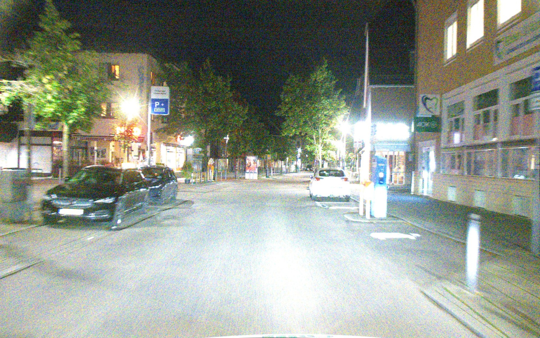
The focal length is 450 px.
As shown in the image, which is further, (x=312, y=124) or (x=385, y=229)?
(x=312, y=124)

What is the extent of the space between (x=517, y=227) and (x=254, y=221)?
22.0 ft

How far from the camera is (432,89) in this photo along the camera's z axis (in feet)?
74.1

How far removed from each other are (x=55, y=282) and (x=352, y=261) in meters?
4.45

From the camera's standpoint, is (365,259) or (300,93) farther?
(300,93)

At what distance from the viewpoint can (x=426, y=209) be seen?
15954 millimetres

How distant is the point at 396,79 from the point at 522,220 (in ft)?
66.5

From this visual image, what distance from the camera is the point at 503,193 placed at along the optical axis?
1498cm

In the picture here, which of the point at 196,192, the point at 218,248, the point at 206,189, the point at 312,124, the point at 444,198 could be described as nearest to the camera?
the point at 218,248

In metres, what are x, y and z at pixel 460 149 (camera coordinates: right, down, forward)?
(7.66, -0.65, 18.66)

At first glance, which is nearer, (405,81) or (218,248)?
(218,248)

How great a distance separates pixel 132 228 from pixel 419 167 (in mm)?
17749

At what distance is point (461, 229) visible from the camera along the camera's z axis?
35.1 feet

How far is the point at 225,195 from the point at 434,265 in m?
17.6

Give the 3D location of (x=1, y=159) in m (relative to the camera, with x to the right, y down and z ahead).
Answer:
(-20.90, -0.51, 34.82)

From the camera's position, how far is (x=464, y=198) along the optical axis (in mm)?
18290

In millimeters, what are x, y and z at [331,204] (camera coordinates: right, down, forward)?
(2334, 1469, 18550)

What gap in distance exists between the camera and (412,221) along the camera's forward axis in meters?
12.5

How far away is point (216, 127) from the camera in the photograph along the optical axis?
36.7 meters

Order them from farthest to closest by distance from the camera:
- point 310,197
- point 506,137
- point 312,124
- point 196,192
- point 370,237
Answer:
point 312,124 > point 196,192 > point 310,197 > point 506,137 > point 370,237

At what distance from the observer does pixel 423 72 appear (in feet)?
79.6

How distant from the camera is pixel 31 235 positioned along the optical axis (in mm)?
10038

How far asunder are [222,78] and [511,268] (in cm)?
3405
